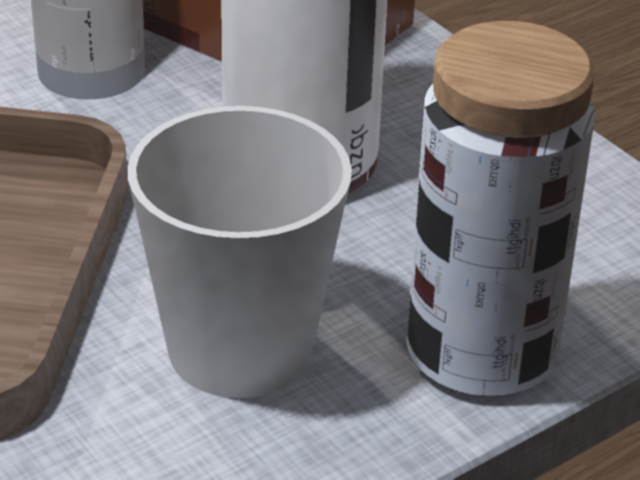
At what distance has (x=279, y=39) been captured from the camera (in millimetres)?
700

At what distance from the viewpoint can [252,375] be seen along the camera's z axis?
2.138 feet

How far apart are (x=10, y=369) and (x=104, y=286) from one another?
63 millimetres

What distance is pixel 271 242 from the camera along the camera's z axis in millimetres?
601

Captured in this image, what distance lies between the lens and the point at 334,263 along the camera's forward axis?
28.60 inches

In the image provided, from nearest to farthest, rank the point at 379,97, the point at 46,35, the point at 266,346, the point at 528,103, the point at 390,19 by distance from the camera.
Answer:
the point at 528,103, the point at 266,346, the point at 379,97, the point at 46,35, the point at 390,19

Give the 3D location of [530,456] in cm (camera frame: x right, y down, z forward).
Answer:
(8.0, 8.2, 65.9)

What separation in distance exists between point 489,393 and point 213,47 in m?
0.268

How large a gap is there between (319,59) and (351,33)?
0.055 feet

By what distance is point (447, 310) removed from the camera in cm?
63.9

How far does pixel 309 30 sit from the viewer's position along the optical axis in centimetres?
69.6

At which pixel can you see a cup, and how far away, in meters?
(239, 281), 0.613 meters

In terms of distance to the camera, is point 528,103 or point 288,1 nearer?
point 528,103

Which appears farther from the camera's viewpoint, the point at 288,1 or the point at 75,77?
the point at 75,77

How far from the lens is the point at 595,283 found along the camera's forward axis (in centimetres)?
72.1

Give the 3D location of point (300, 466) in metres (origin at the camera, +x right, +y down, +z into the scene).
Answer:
(-0.007, 0.083, 0.633)

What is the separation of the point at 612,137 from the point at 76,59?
1.569 m

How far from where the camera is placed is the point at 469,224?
0.610 m
